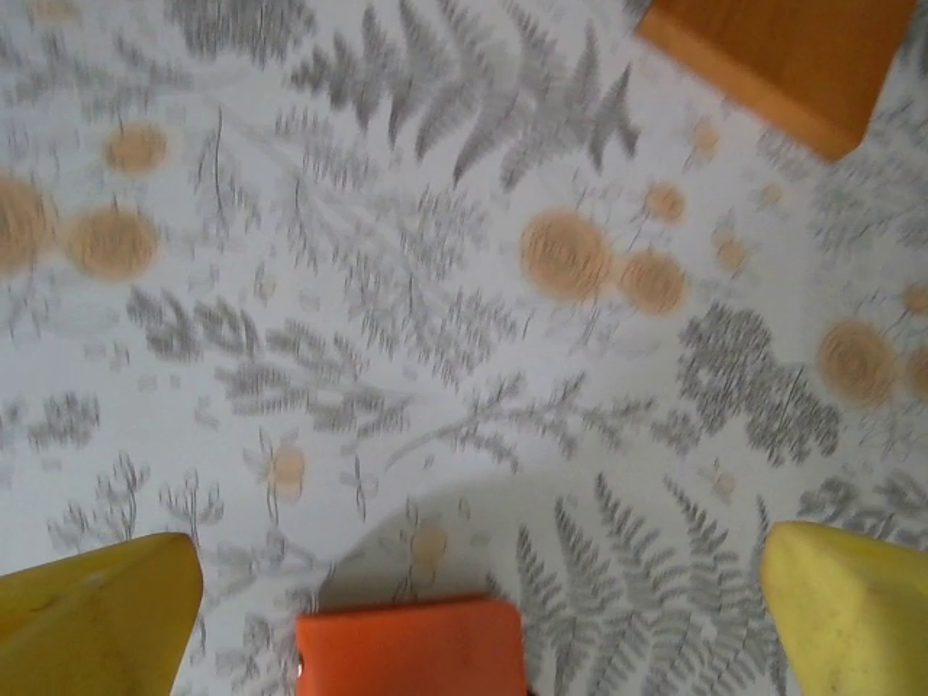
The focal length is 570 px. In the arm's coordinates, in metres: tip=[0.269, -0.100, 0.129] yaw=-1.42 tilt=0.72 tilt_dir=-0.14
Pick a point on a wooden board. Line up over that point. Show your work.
Wooden board: at (804, 61)
Spot straight below the gripper: (401, 517)
Offset right in the picture ≈ 0.189 m
Offset up in the picture ≈ 0.207 m
Picture right, in the arm's axes = (cos(yaw), sin(yaw)) = (cos(-1.42), sin(-1.42)) = (0.150, -0.989)
Picture up, in the arm's axes = (-sin(yaw), cos(yaw)) = (0.989, 0.150)
Move = offset right * picture right + offset up * picture up = 0.189 * (0.150, -0.989) + 0.207 * (0.989, 0.150) = (0.233, -0.156) m
New position = tip + move = (0.269, -0.100) + (0.233, -0.156) = (0.502, -0.256) m
Length of the move = sqrt(0.233^2 + (-0.156)^2) = 0.280 m
Lined up before the move (within 0.02 m)? 0.280 >= 0.02, so no
